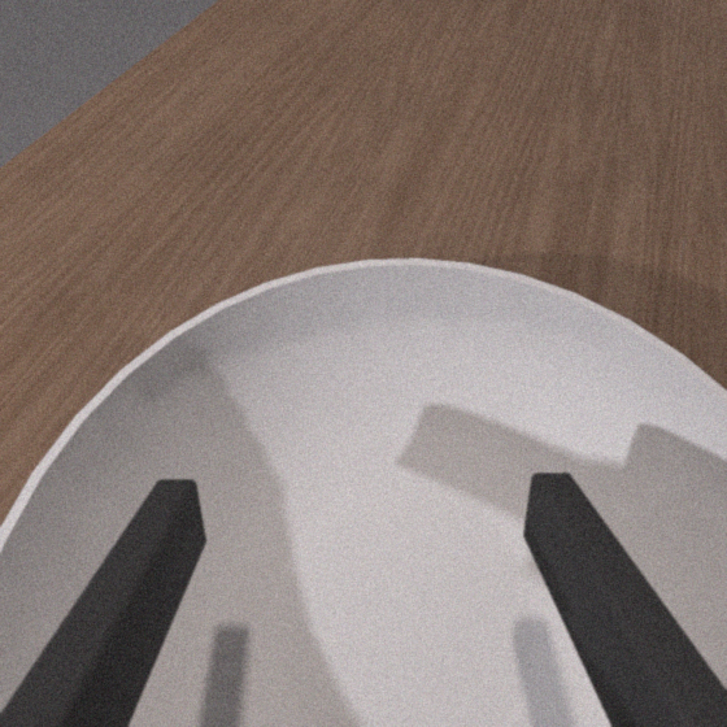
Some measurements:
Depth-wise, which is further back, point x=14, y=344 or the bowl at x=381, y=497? Point x=14, y=344
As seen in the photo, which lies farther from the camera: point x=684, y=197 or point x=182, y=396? Point x=684, y=197
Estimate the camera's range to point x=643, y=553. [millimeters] 138 millimeters
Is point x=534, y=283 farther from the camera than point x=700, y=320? No
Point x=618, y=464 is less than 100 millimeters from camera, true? No
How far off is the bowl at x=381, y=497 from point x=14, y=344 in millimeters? 183 millimeters
